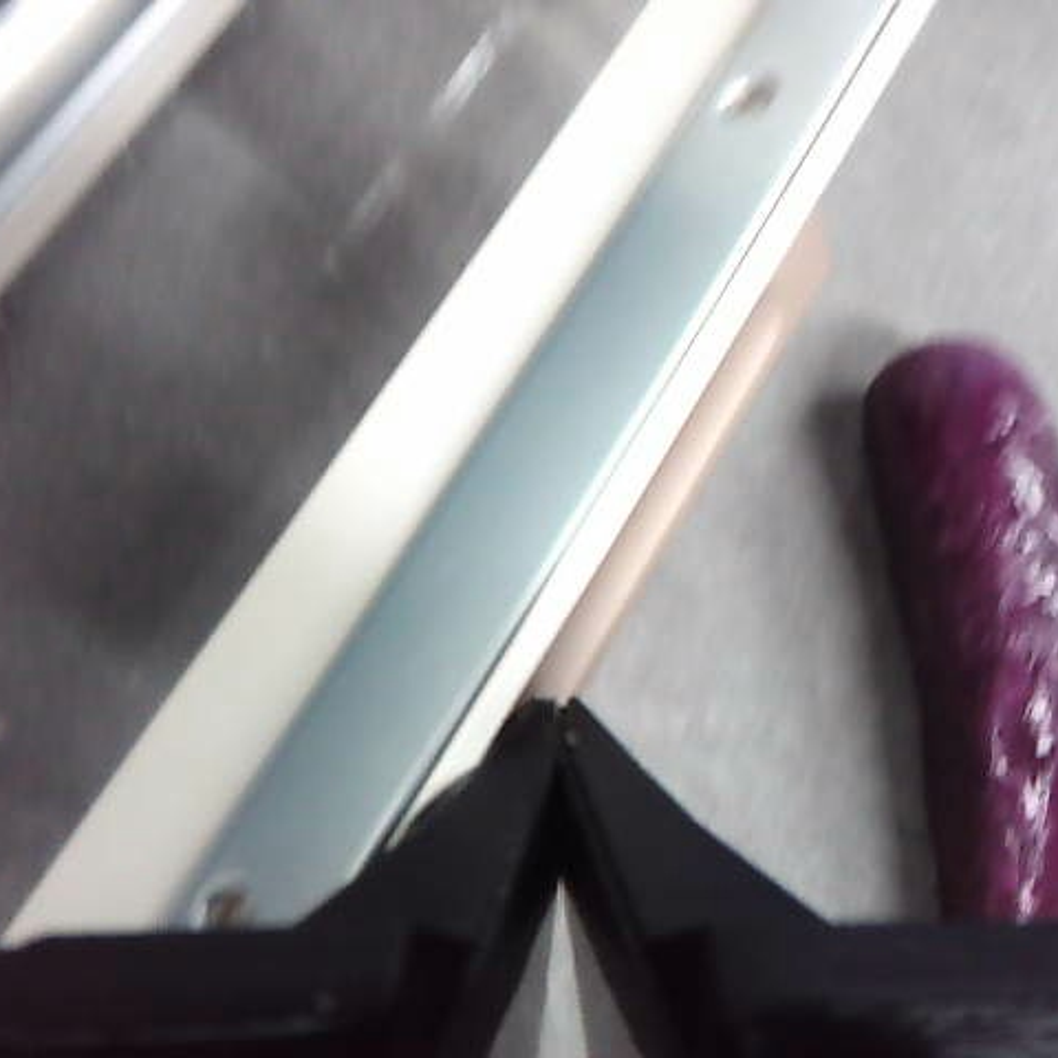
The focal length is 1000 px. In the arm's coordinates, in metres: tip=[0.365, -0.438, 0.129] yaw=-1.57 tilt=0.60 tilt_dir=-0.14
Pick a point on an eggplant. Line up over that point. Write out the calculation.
Eggplant: at (981, 620)
Where the gripper would land: (516, 771)
Error right in the image: about 0.101 m
Error up in the image: about 0.032 m
Image right, in the arm's axes = (cos(yaw), sin(yaw)) = (cos(-1.57), sin(-1.57)) = (0.001, -1.000)
Image up, in the arm's axes = (-sin(yaw), cos(yaw)) = (1.000, 0.001)
Move = error right * image right + error up * image up = 0.101 * (0.001, -1.000) + 0.032 * (1.000, 0.001) = (0.032, -0.101) m
New position = tip + move = (0.365, -0.438) + (0.032, -0.101) = (0.397, -0.539) m
Length of the move = sqrt(0.032^2 + (-0.101)^2) = 0.106 m
Lined up before the move (within 0.02 m)? 0.106 >= 0.02, so no
